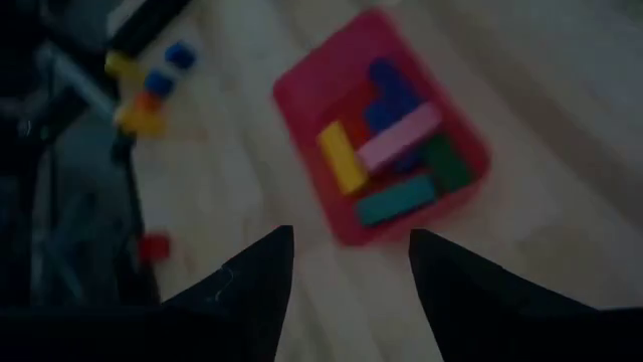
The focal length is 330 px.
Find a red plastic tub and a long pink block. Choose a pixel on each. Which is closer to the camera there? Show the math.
Red plastic tub: pixel (325, 92), depth ≈ 34.4 cm
Long pink block: pixel (416, 126), depth ≈ 27.8 cm
Comparison: 27.8 < 34.4
Answer: long pink block
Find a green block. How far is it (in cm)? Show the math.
Position in the image: (407, 195)
Edge pixels: (358, 217), (432, 185)
Size in pixels = √((432 − 358)² + (217 − 185)²) = 81 px
Real size ≈ 7.0 cm
Depth = focal length × real size ÷ size in pixels = 330 × 7.0 ÷ 81 = 28.5 cm
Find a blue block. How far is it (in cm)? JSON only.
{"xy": [159, 83], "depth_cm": 49.6}
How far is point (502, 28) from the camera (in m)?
0.297
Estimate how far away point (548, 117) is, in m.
0.262
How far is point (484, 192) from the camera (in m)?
0.270
